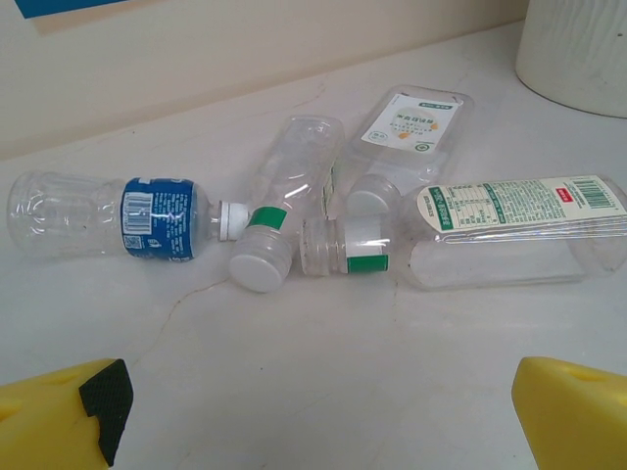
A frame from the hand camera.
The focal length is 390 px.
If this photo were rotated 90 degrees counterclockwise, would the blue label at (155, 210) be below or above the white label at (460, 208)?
below
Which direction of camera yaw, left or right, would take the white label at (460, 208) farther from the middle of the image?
left
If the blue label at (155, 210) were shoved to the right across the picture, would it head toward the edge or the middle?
the middle
